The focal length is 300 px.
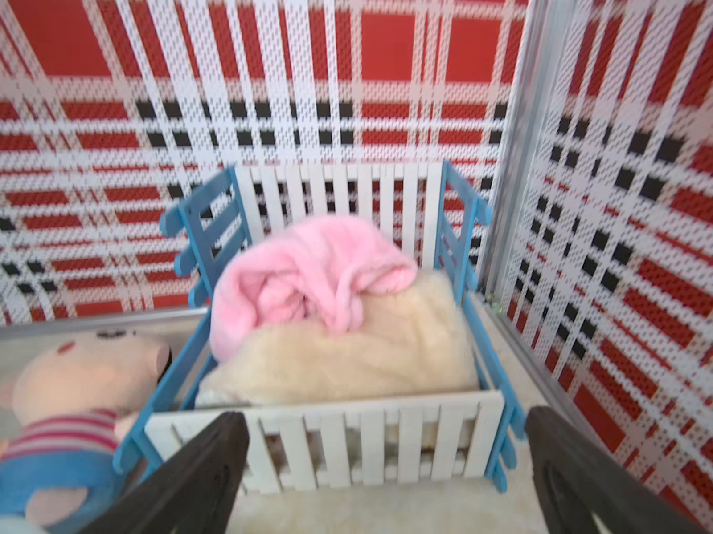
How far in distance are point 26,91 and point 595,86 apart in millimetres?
657

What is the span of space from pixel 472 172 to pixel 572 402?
342 mm

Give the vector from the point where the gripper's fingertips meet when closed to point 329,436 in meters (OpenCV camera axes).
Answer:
(-0.033, 0.078, 0.152)

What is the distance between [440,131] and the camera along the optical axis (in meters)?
0.439

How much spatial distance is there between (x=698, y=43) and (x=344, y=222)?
322 millimetres

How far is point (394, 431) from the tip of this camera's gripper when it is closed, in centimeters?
17.4

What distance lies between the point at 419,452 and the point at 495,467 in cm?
7.7

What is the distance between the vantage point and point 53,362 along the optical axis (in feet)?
0.987

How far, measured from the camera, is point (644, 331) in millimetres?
279

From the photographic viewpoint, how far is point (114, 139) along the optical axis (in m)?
0.416

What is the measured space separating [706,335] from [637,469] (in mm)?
161

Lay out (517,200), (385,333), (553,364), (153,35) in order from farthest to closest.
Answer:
(517,200), (553,364), (153,35), (385,333)

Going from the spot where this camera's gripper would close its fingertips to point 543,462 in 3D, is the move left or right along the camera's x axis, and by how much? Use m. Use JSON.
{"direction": "right", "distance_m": 0.044}

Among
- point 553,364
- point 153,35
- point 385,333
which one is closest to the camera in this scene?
point 385,333

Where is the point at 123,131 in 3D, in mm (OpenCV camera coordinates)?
(-300, -165, 412)

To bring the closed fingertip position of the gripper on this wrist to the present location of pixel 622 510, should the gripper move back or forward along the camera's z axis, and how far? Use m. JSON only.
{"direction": "back", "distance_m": 0.037}

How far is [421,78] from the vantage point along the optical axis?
39.9 cm

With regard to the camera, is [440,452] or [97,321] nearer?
[440,452]

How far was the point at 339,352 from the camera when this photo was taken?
0.270m

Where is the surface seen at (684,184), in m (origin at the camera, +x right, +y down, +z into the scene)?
(0.280, -0.066, 0.233)

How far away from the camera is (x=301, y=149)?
0.440m

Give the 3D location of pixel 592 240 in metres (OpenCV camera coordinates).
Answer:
(0.279, -0.029, 0.332)

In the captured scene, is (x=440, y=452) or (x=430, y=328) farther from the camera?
(x=430, y=328)

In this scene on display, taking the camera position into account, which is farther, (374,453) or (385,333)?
(385,333)

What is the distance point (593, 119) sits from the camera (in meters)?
0.315

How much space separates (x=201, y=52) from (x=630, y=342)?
576 millimetres

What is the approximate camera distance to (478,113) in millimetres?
427
